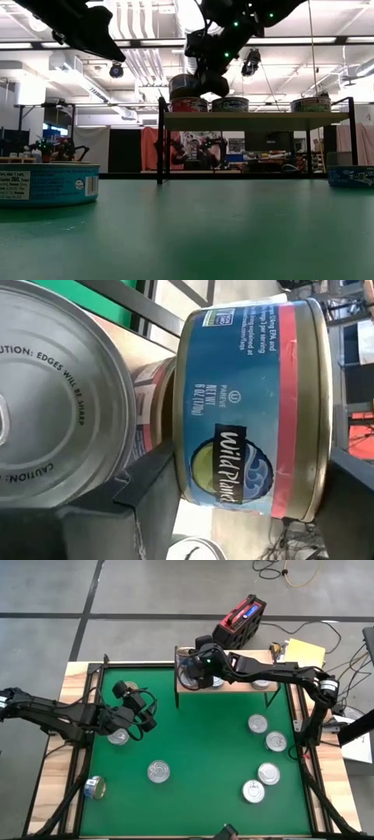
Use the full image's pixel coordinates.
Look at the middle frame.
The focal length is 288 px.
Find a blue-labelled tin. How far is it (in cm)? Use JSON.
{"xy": [244, 406], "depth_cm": 8.2}
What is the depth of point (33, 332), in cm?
9.6
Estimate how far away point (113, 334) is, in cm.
16.0
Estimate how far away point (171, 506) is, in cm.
8.5
